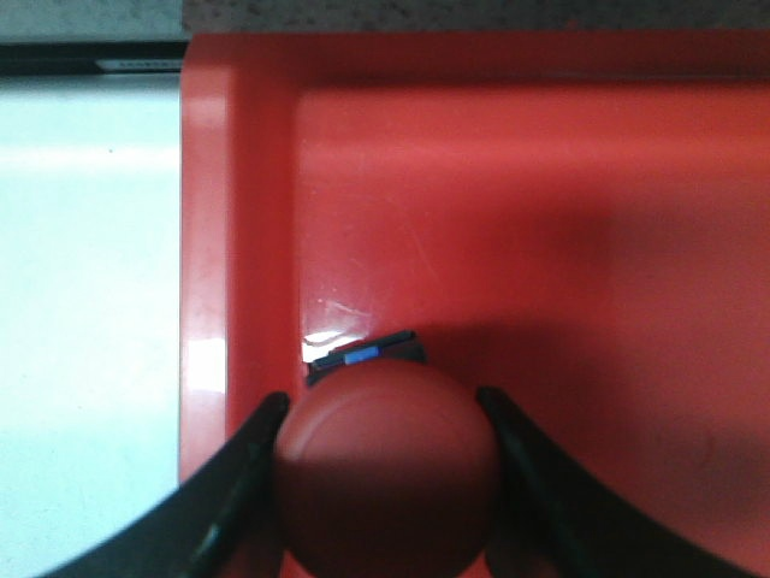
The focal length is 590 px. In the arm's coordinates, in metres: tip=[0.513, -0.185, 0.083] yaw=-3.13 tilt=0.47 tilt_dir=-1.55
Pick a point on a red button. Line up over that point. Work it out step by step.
Red button: at (385, 470)
Where the gripper would land: (396, 438)
Error right in the picture ≈ -0.002 m
Error up in the picture ≈ -0.001 m
Picture right, in the arm's axes = (cos(yaw), sin(yaw)) = (cos(-3.13), sin(-3.13)) = (-1.000, -0.012)
Picture up, in the arm's axes = (-sin(yaw), cos(yaw)) = (0.012, -1.000)
Move = error right × picture right + error up × picture up = -0.002 × (-1.000, -0.012) + (-0.001) × (0.012, -1.000) = (0.002, 0.001) m
New position = tip + move = (0.513, -0.185) + (0.002, 0.001) = (0.515, -0.184) m
Length of the move = √(0.002² + 0.001²) = 0.002 m
Lined up to begin with (within 0.02 m)? 0.002 < 0.02, so yes
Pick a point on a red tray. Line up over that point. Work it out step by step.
Red tray: at (542, 217)
Where the gripper would land: (396, 438)
Error right in the picture ≈ 0.044 m
Error up in the picture ≈ 0.053 m
Picture right, in the arm's axes = (cos(yaw), sin(yaw)) = (cos(-3.13), sin(-3.13)) = (-1.000, -0.012)
Picture up, in the arm's axes = (-sin(yaw), cos(yaw)) = (0.012, -1.000)
Move = error right × picture right + error up × picture up = 0.044 × (-1.000, -0.012) + 0.053 × (0.012, -1.000) = (-0.043, -0.054) m
New position = tip + move = (0.513, -0.185) + (-0.043, -0.054) = (0.470, -0.239) m
Length of the move = √((-0.043)² + (-0.054)²) = 0.069 m
Lined up to begin with (within 0.02 m)? 0.069 ≥ 0.02, so no
